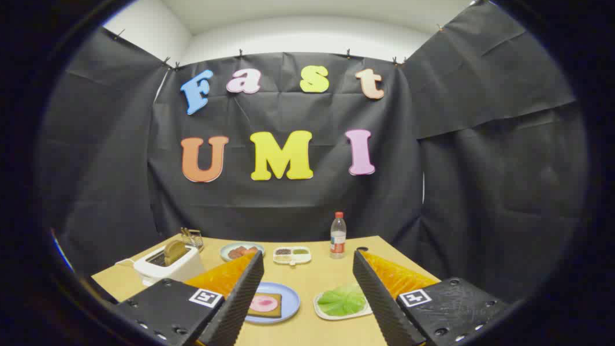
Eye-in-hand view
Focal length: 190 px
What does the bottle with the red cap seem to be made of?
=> It seems to be made of clear plastic.
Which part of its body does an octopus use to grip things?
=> An octopus grips things with the suckers on its arms.
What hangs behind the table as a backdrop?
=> Dark, black sheets of material hang behind the table.
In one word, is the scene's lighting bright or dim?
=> Bright
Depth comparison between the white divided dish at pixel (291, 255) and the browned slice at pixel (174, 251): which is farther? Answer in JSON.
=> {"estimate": "white divided dish"}
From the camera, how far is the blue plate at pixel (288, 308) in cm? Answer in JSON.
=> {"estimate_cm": 36.1}
